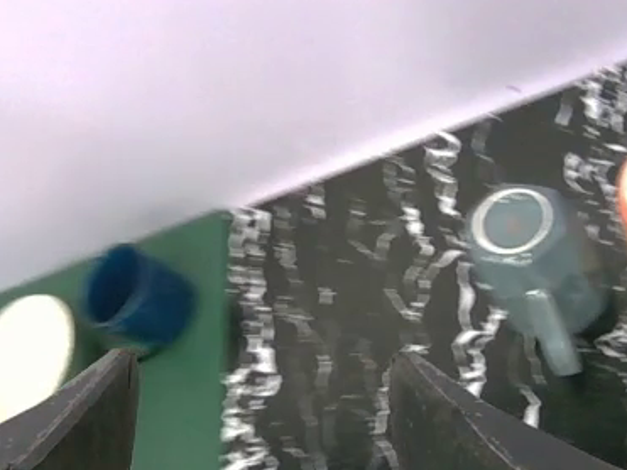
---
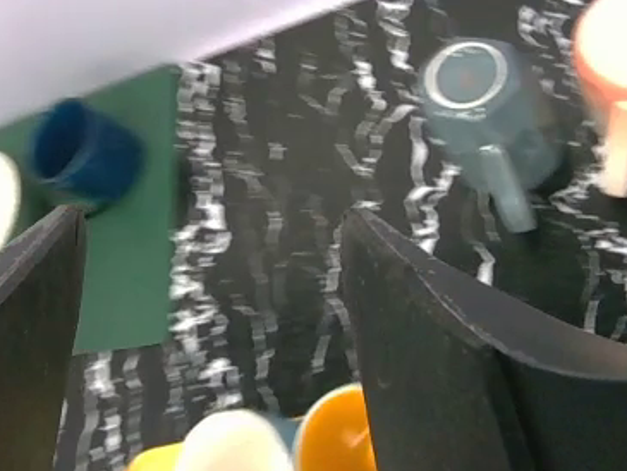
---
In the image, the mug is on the right.
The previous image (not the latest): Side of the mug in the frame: right.
